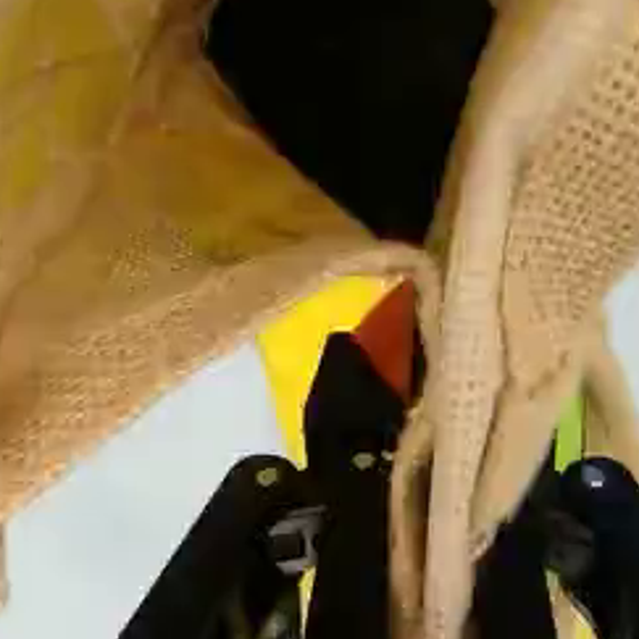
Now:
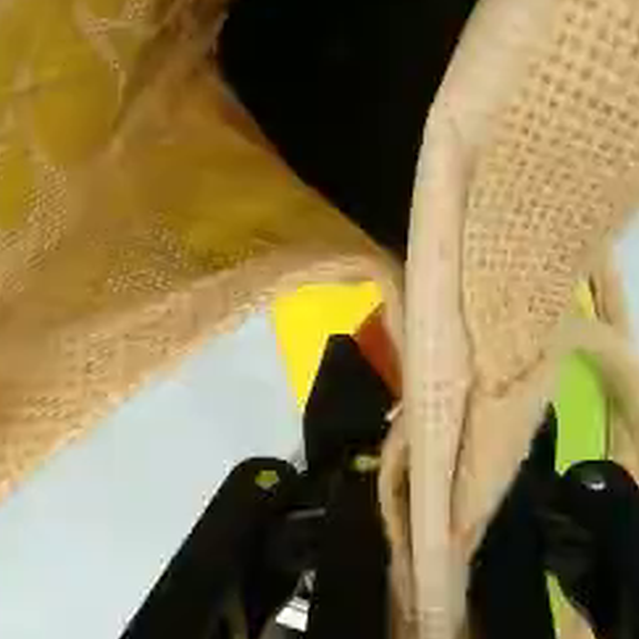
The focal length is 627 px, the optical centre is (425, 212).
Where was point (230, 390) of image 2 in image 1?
[112, 521]
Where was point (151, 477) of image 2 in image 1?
out of view
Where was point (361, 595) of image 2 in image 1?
on the gripper
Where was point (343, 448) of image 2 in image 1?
on the gripper
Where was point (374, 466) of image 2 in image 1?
moved
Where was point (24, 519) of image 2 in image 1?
out of view
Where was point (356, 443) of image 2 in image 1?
on the gripper
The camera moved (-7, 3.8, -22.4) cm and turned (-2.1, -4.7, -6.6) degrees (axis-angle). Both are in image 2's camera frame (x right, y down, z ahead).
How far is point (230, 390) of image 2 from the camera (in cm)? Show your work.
Match in image 1: (112, 521)
Lens distortion: small
Corrected for the turn = (112, 521) rotated by (2.1, 4.7, 6.6) degrees = (148, 449)
Parallax in x = 148 − 230 = -82 px
Pixels from centre = 148 − 425 = -277 px
Depth = (focal length × move right − pixels from centre × move ahead) / parallax = (627 × (-7) − (-277) × (-22.4)) / (-82) = (-4389 − 6204.8) / (-82) = -10593.8 / (-82) = 129.2 cm
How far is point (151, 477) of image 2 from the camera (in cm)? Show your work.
Match in image 1: out of view, so can't triangulate
Depth by eye ≈ 130.6 cm
